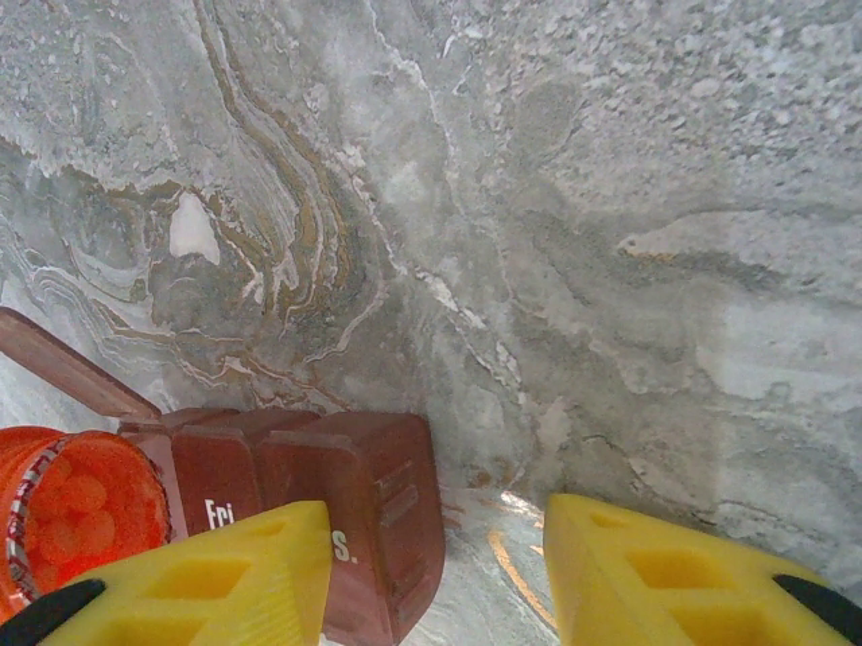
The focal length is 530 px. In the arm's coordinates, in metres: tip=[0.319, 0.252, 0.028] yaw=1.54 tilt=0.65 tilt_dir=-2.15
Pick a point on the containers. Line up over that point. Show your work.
Containers: pixel (357, 505)
Where the gripper would land: (473, 495)
Error right in the image ≈ -0.010 m
Error up in the image ≈ 0.005 m
Image right, in the arm's axes = (cos(yaw), sin(yaw)) = (cos(1.54), sin(1.54)) = (0.031, 1.000)
Image up, in the arm's axes = (-sin(yaw), cos(yaw)) = (-1.000, 0.031)
Move = error right × image right + error up × image up = -0.010 × (0.031, 1.000) + 0.005 × (-1.000, 0.031) = (-0.005, -0.010) m
New position = tip + move = (0.319, 0.252) + (-0.005, -0.010) = (0.314, 0.242) m
Distance to move = √((-0.005)² + (-0.010)²) = 0.011 m
Lined up before the move (within 0.02 m)? 0.011 < 0.02, so yes
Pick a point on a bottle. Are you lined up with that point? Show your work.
Bottle: pixel (42, 464)
Where the gripper would land: (473, 495)
Error right in the image ≈ -0.070 m
Error up in the image ≈ 0.009 m
Image right, in the arm's axes = (cos(yaw), sin(yaw)) = (cos(1.54), sin(1.54)) = (0.031, 1.000)
Image up, in the arm's axes = (-sin(yaw), cos(yaw)) = (-1.000, 0.031)
Move = error right × image right + error up × image up = -0.070 × (0.031, 1.000) + 0.009 × (-1.000, 0.031) = (-0.011, -0.070) m
New position = tip + move = (0.319, 0.252) + (-0.011, -0.070) = (0.308, 0.182) m
Distance to move = √((-0.011)² + (-0.070)²) = 0.071 m
Lined up (within 0.02 m)? 0.071 ≥ 0.02, so no
